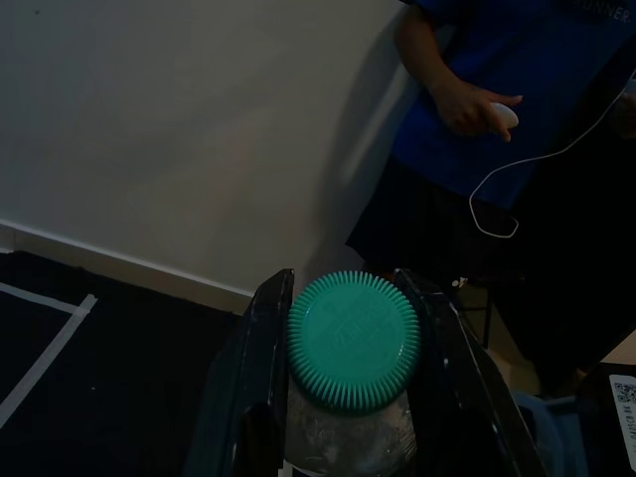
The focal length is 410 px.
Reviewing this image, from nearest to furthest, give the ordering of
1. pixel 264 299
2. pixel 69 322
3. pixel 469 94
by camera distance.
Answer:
pixel 264 299, pixel 469 94, pixel 69 322

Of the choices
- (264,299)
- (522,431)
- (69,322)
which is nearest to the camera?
(522,431)

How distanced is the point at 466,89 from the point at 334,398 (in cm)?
84.1

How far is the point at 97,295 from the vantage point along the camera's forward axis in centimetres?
130.2

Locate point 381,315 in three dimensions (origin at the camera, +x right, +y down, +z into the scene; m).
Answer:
(0.012, 0.016, 0.083)

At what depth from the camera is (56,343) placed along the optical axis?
111.6 centimetres

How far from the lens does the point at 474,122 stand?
2.611 ft

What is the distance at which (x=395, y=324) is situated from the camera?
0.269 ft

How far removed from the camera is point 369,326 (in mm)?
81

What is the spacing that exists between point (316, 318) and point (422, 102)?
0.91 metres

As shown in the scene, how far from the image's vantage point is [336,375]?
77 millimetres

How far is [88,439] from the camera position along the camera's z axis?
955mm

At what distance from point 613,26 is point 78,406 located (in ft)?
4.72

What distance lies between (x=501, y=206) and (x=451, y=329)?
977 mm

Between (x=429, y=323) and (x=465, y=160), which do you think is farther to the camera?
(x=465, y=160)

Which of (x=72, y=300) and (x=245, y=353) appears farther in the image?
(x=72, y=300)

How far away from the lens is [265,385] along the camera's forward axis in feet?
0.23

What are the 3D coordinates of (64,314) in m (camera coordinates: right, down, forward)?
(-0.769, 0.228, 1.198)

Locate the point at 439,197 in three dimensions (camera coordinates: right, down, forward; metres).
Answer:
(0.282, -0.097, 0.962)

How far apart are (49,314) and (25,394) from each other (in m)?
0.26

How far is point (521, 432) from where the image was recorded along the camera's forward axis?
0.07 m

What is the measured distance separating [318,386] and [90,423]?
45.33 inches

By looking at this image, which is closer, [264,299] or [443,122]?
[264,299]
